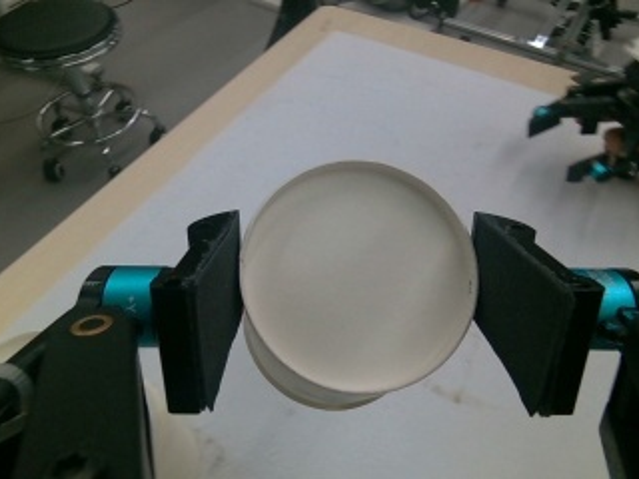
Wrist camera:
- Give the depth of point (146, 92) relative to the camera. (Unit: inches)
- Close to 62.9 in.
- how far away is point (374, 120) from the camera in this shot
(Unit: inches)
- I'd estimate 22.3 in.
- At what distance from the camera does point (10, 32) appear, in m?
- Point (10, 32) sits about 1.068 m away.
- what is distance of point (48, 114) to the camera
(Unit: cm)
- It's 145.8 cm away.
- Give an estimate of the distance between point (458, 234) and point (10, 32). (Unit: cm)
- Roughly 136.1 cm in a straight line.
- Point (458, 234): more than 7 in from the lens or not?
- No.
